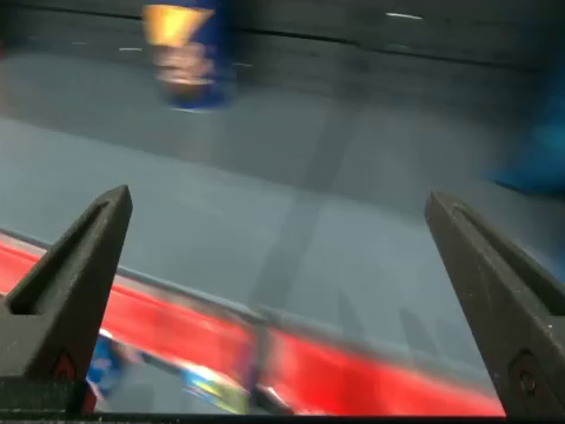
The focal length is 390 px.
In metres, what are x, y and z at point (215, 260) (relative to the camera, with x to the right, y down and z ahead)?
(-0.047, 0.034, 0.269)

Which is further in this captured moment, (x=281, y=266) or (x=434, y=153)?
(x=434, y=153)

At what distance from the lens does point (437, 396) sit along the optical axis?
0.717 feet

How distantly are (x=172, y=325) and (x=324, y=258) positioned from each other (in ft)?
0.37

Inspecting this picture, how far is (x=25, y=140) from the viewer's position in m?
0.37

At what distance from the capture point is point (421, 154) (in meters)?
0.36

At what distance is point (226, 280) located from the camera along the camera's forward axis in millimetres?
256

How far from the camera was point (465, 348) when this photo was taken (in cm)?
23.3

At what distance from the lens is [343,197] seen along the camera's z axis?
319mm

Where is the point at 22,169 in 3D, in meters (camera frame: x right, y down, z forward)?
(-0.241, -0.040, 0.337)

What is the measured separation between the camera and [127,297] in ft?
0.82

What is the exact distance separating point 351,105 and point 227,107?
0.436ft

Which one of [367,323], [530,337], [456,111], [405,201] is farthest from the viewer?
[456,111]

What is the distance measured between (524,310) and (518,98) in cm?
40.1

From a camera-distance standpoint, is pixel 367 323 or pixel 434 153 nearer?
pixel 367 323

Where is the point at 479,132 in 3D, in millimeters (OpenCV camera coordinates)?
(187, -76, 379)

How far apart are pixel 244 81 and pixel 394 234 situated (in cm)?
27.1

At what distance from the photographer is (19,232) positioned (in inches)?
11.09

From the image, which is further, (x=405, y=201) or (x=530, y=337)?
(x=405, y=201)

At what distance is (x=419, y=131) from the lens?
392mm

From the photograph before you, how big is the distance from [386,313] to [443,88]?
0.931 feet

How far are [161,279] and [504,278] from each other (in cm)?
21.5

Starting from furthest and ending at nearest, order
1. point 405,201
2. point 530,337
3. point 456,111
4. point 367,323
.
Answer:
point 456,111 > point 405,201 > point 367,323 > point 530,337
